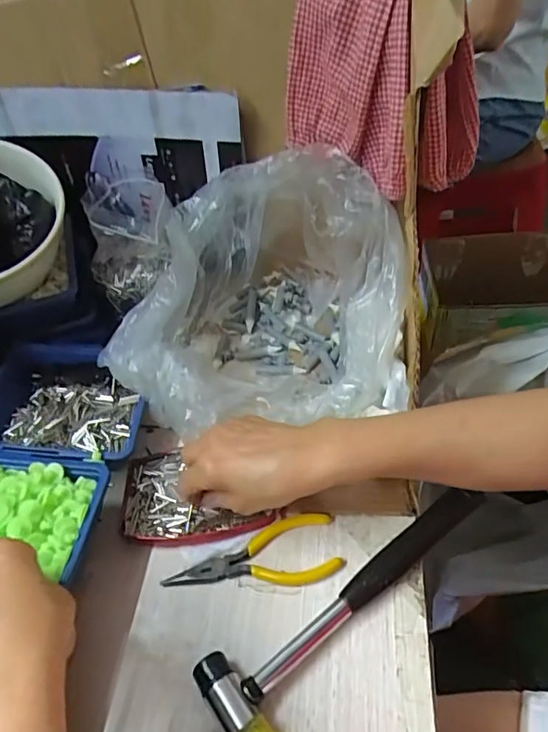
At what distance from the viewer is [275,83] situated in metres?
0.499

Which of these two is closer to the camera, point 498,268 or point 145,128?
point 145,128

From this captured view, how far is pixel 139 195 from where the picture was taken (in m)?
0.537

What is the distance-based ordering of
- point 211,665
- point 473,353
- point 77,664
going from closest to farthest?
point 211,665
point 77,664
point 473,353

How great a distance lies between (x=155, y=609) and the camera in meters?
0.358

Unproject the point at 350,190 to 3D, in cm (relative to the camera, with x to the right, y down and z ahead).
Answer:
(6.5, -14.9, 42.6)

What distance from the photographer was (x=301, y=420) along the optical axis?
1.330 feet

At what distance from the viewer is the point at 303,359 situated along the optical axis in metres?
0.498

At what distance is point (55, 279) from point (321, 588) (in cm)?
35.5

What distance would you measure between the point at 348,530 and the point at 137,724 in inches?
7.26

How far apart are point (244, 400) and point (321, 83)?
0.273 m

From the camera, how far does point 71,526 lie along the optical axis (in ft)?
1.136

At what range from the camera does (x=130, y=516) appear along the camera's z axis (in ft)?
1.314

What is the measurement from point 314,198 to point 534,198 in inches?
36.04

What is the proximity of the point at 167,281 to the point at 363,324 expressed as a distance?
0.168 m

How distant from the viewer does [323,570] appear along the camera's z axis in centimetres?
35.3

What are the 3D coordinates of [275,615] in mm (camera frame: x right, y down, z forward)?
(1, 171, 344)

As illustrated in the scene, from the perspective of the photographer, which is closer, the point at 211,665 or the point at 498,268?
the point at 211,665

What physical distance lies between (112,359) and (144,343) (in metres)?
0.030

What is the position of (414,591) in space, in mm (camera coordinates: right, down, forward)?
(96, 153, 340)

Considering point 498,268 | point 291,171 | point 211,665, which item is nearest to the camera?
point 211,665

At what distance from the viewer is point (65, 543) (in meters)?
0.337

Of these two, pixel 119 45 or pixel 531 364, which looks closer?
pixel 119 45
